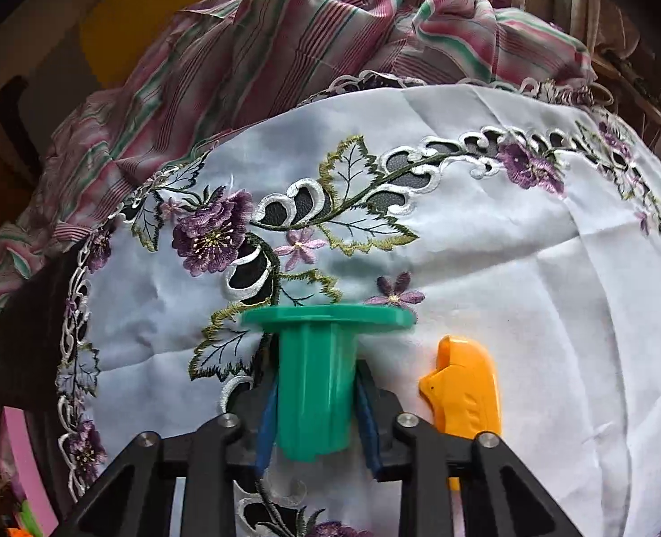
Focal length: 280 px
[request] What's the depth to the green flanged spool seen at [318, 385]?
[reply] 93 mm
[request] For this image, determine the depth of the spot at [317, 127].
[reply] 190 mm
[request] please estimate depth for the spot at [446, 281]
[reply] 134 mm
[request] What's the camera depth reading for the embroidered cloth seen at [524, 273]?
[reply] 128 mm
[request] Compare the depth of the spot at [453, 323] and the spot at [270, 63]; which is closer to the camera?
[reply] the spot at [453, 323]
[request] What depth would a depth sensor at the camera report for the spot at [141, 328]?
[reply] 148 mm
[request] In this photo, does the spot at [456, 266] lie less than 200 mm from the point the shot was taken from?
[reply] yes
